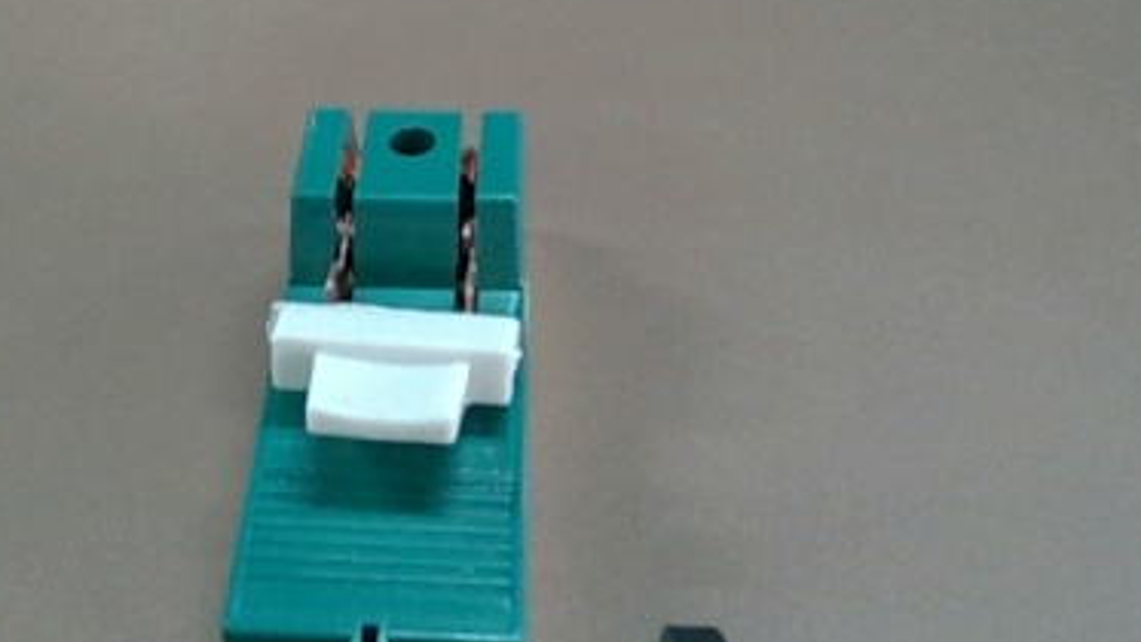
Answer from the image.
How big is the white block along its longest side (centimeters)? Just the number. 3.7
